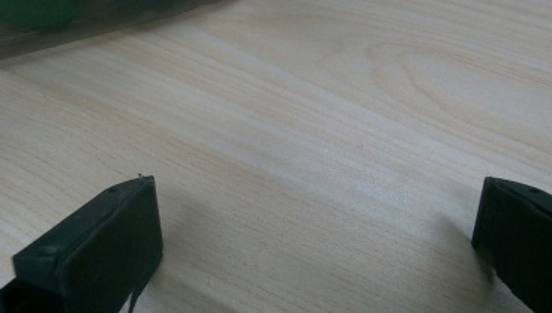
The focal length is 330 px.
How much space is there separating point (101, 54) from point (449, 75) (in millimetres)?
140

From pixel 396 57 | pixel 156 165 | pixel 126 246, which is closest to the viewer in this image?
pixel 126 246

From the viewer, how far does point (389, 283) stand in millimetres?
90

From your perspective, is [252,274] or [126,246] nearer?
[126,246]

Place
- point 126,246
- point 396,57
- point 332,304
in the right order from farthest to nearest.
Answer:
point 396,57, point 332,304, point 126,246

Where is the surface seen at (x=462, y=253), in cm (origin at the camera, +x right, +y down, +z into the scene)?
(5.5, 2.9, 9.3)

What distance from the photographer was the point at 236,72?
130 mm

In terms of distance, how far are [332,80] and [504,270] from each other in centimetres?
8.4

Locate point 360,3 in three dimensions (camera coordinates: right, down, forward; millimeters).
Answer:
(39, -69, 148)

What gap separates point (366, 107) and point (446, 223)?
0.049m

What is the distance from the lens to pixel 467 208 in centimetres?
9.9

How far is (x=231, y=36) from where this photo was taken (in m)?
0.140

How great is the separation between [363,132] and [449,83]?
42 millimetres

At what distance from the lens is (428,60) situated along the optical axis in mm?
130

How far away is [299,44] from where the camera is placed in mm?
136

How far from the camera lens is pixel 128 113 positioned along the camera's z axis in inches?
4.80

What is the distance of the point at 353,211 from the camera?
0.100 m

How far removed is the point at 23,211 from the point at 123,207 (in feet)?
0.203

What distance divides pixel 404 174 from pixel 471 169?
0.075ft

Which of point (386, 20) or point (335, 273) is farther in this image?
point (386, 20)

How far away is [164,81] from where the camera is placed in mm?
129

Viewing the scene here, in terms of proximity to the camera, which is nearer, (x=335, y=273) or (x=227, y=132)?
(x=335, y=273)

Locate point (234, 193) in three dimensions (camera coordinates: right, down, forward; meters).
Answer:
(-0.013, 0.012, 0.105)
